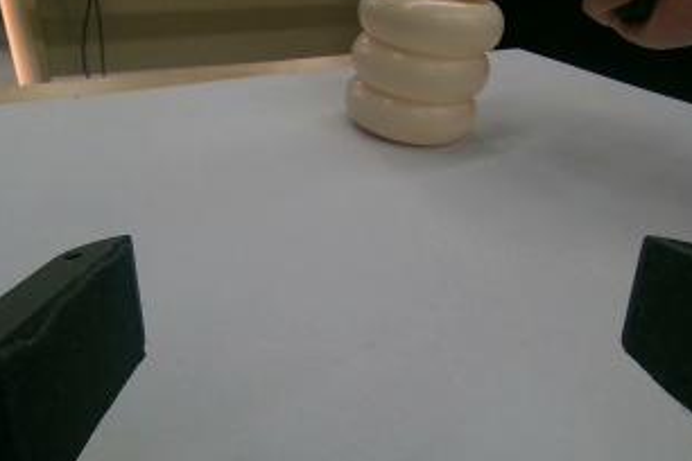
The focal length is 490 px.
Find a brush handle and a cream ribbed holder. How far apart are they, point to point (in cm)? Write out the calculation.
Brush handle: pixel (634, 12), depth: about 32.2 cm
Cream ribbed holder: pixel (424, 44), depth: about 32.3 cm
Offset across the image: about 14.1 cm
Depth offset = 32.3 - 32.2 = 0.1 cm
Distance = sqrt(offset across the image^2 + depth offset^2) = sqrt(14.1^2 + 0.1^2) = 14.1 cm
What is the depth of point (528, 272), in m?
0.254
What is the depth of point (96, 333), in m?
0.075
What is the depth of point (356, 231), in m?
0.267
